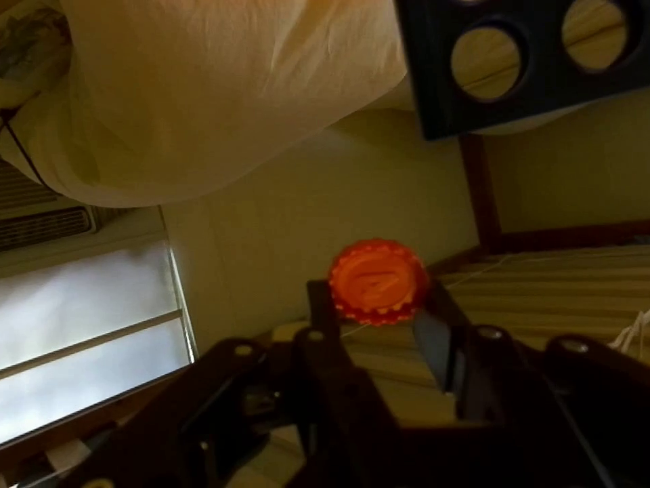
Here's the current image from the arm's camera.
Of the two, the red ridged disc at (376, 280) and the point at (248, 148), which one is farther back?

the point at (248, 148)

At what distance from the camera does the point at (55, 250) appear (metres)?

1.13 m

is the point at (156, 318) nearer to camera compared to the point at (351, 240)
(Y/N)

Y

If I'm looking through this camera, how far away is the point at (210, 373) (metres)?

0.11 m

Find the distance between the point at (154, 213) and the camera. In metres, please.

1.29 m

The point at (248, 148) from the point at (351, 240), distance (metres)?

1.19 m

